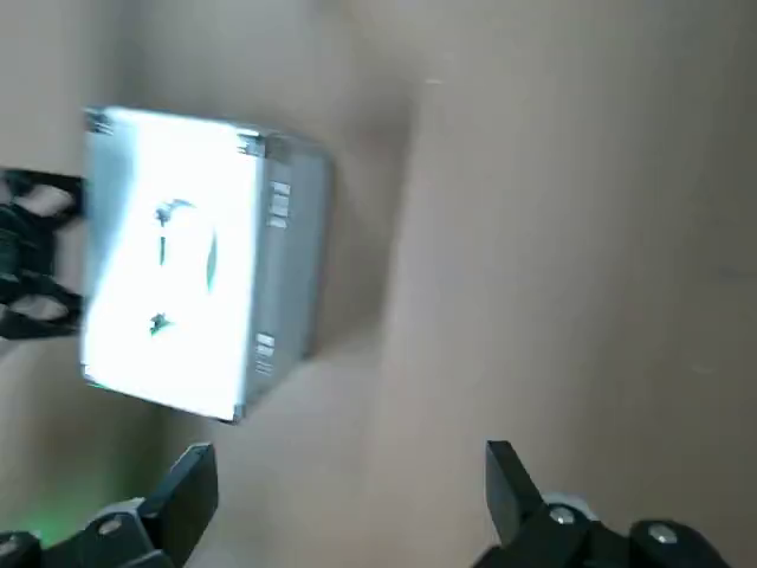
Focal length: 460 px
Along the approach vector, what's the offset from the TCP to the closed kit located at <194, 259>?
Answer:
~0.219 metres.
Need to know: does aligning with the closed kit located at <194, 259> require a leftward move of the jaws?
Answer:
Yes.
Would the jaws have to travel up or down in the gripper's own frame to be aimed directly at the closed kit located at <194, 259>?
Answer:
Up.
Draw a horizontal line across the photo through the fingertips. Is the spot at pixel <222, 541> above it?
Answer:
No.
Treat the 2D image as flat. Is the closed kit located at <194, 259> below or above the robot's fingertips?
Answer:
Above.
